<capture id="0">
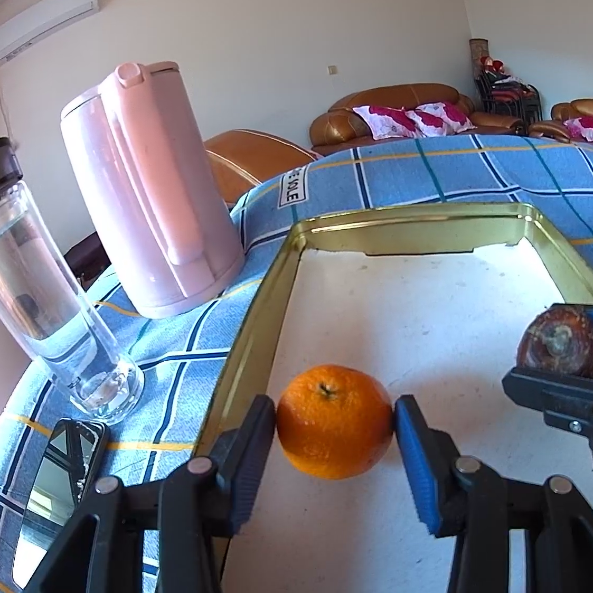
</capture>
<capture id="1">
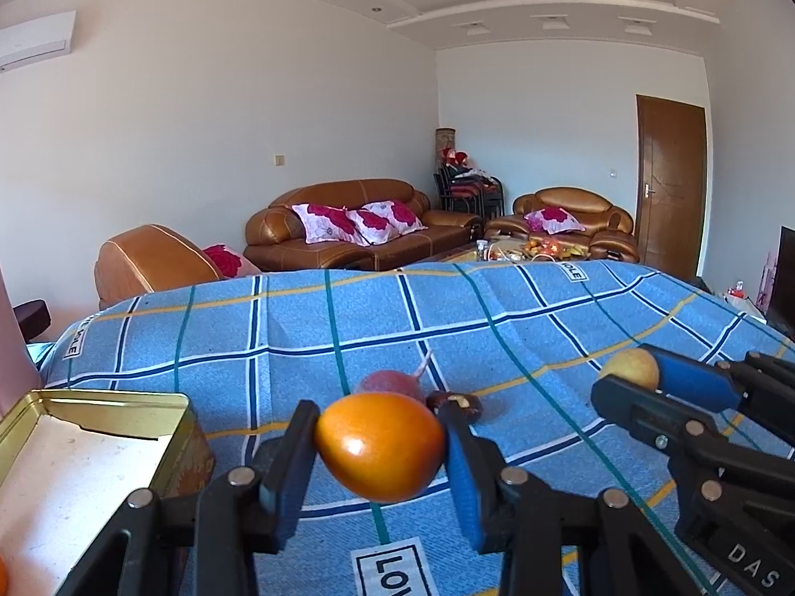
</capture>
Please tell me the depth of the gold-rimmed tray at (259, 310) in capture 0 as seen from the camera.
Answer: 18.4cm
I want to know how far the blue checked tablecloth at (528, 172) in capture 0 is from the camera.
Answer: 30.1cm
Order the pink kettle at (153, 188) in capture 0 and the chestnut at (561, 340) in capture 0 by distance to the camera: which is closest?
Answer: the chestnut
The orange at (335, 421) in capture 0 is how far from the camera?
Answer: 10.5cm
